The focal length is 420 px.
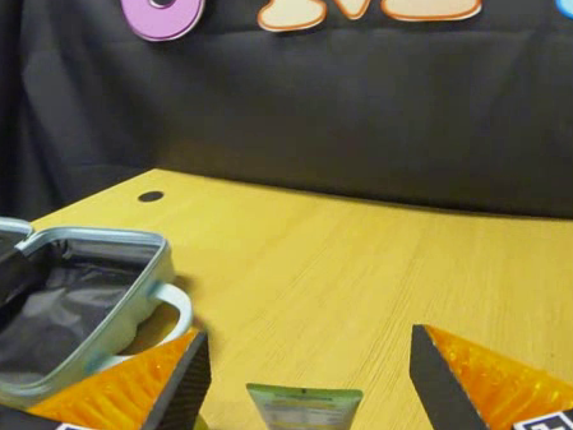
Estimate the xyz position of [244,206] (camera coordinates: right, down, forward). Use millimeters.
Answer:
(-75, -17, 734)

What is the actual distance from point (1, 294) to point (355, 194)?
597 mm

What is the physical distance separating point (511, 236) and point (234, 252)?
16.35 inches

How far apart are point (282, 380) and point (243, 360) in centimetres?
5.1

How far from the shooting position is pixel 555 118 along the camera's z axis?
51.1cm

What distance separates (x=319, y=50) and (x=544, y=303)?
0.54 m

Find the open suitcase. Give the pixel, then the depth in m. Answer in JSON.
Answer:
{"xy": [26, 306], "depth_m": 0.440}

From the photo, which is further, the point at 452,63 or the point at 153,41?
the point at 153,41

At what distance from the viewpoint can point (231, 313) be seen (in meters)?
0.48

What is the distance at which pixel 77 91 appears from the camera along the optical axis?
0.91m

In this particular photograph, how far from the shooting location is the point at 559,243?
0.51 m

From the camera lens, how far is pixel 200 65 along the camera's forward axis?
72.1 centimetres

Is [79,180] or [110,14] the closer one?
[110,14]

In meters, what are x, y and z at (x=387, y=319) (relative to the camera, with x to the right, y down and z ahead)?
(0.112, 0.138, 0.445)

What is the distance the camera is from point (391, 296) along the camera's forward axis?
480mm

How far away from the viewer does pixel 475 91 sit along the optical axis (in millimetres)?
548

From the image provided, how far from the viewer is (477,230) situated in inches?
22.96

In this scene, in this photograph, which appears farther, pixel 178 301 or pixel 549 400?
pixel 178 301
